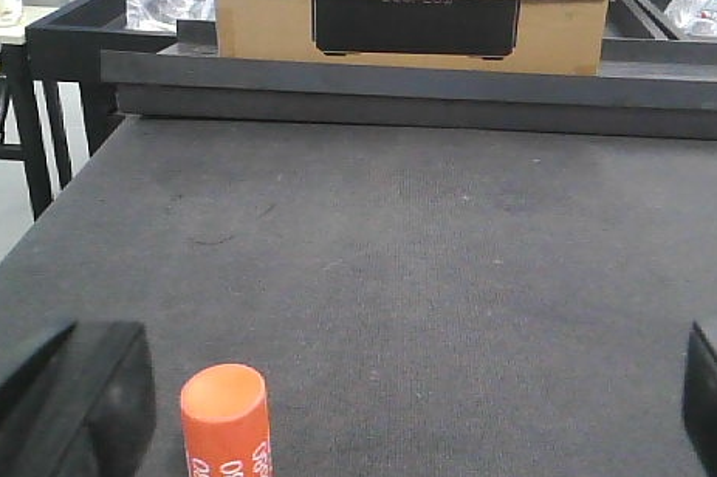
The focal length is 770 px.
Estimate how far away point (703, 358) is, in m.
0.10
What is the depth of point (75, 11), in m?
1.42
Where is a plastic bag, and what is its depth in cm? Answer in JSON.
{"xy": [716, 6], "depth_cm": 163.9}
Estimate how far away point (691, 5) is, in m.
1.65
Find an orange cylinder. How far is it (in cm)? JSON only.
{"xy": [223, 401], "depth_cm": 41.0}
